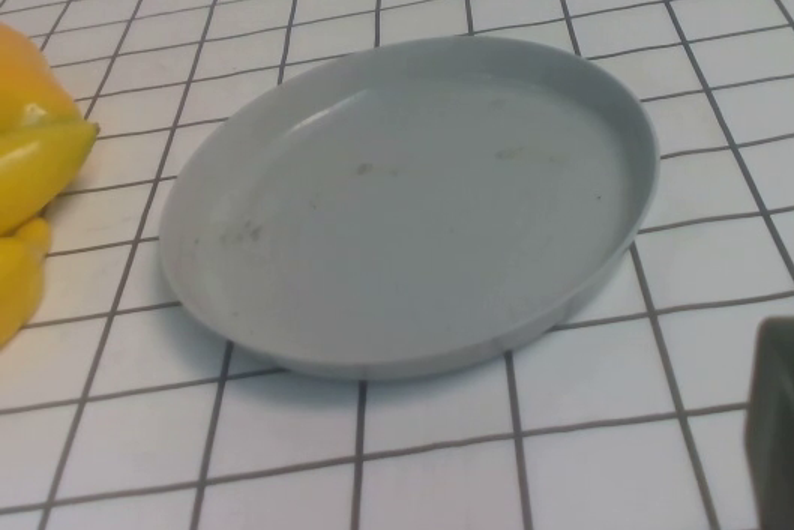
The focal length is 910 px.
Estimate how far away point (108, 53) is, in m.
0.502
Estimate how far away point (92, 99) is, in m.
0.467
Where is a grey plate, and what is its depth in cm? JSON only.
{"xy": [406, 200], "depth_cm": 36.2}
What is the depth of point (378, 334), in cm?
31.0
